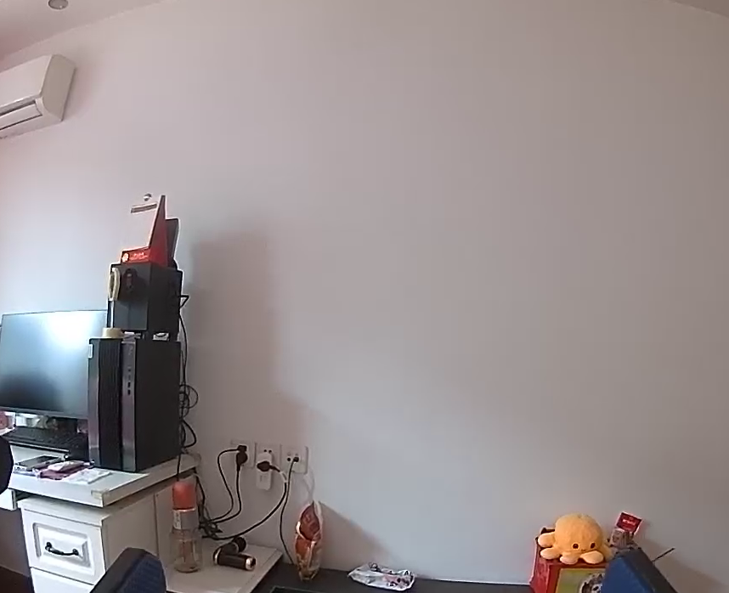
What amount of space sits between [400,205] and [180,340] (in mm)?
821

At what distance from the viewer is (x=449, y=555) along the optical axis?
4.788 ft

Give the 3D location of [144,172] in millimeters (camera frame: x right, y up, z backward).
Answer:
(-816, 498, -1820)

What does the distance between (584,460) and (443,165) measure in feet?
3.374

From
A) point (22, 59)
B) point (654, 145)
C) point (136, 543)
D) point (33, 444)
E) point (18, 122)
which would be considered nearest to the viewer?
point (136, 543)

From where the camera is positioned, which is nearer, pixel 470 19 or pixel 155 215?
pixel 155 215

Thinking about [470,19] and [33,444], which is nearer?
[33,444]

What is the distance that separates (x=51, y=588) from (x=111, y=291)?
85.4cm

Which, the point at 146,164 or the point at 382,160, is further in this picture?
the point at 146,164

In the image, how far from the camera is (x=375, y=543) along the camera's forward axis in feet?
4.913

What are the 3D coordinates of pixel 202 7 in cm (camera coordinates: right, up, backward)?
(-67.3, 126.5, -191.7)

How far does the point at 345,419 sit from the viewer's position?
1.569m

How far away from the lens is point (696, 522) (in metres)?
1.357

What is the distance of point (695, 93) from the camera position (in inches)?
62.31

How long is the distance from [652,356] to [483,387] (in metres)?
0.564

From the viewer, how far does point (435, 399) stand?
5.058 ft

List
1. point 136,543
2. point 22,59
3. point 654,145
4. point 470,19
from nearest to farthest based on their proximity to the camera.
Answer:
1. point 136,543
2. point 654,145
3. point 470,19
4. point 22,59

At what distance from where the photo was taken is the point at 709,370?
1435 millimetres

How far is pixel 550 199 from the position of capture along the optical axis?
1.593 meters

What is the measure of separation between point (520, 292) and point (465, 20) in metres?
1.044

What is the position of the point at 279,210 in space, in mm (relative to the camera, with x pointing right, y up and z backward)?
(-278, 290, -1705)

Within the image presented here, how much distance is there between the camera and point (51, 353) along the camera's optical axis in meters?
1.587

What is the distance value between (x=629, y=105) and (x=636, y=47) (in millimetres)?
295
